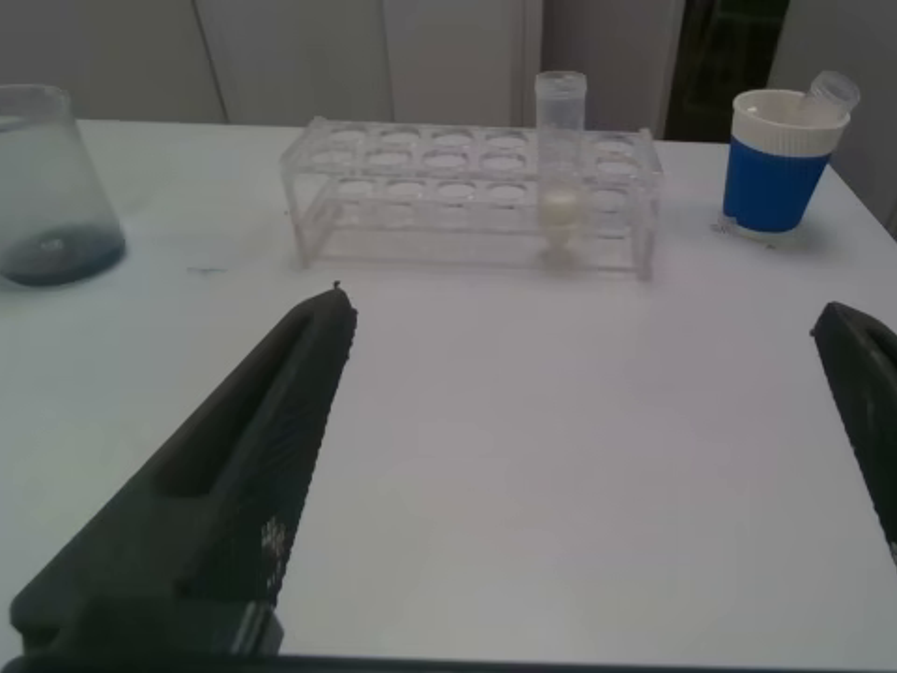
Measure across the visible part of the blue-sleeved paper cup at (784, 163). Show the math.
Physical span: about 10.3 cm
Opposite edges: (777, 233), (793, 92)
Span in pixels = sqrt((793 - 777)^2 + (233 - 92)^2) = 142 px
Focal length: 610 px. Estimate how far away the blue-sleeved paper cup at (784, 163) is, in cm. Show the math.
Distance = focal length * physical span / span in pixels = 610 * 10.3 / 142 = 44.2 cm
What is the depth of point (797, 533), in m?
0.265
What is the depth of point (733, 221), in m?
0.471
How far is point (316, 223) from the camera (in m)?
0.414
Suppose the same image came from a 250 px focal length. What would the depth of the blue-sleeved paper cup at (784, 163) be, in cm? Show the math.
Distance = focal length * physical span / span in pixels = 250 * 10.3 / 142 = 18.1 cm
